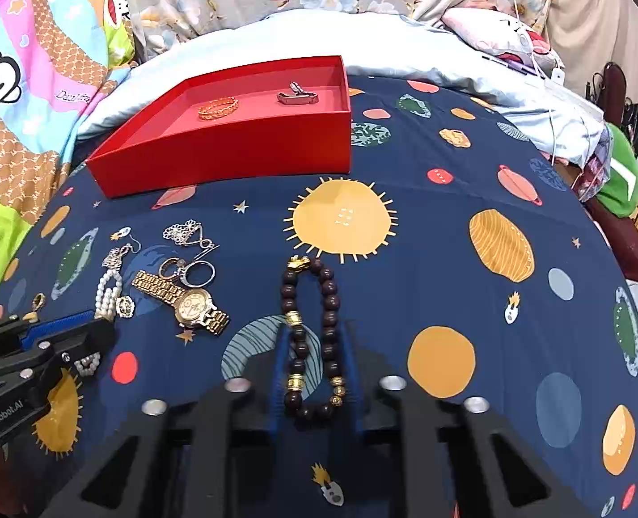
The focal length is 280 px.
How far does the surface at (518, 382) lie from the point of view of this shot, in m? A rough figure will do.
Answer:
0.10 metres
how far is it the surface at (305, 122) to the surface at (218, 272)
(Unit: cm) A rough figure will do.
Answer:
11 centimetres
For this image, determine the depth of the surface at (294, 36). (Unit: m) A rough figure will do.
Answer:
0.58 metres
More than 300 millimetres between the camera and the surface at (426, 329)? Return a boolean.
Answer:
false
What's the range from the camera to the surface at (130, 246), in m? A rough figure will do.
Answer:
0.17 metres
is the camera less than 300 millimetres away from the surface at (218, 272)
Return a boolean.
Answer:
true
